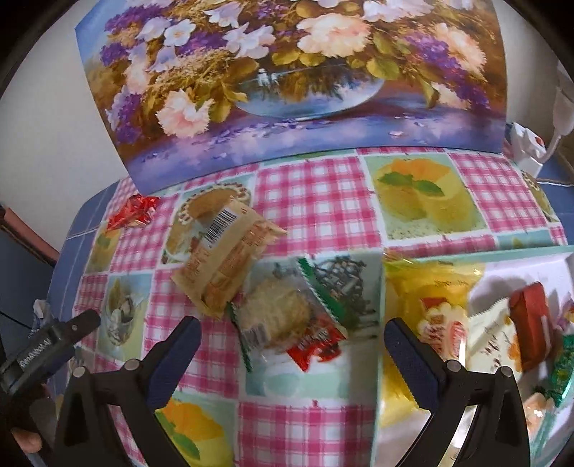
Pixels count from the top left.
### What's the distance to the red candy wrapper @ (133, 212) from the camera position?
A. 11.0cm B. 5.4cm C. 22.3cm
C

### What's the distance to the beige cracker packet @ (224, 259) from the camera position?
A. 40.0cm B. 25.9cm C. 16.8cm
C

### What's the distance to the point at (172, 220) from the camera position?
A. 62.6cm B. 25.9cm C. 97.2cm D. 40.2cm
B

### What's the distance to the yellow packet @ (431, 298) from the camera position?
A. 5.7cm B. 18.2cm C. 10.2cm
C

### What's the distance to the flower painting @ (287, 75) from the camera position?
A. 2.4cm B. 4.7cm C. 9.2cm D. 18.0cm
D

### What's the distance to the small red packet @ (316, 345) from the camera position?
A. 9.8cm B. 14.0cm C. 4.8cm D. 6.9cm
B

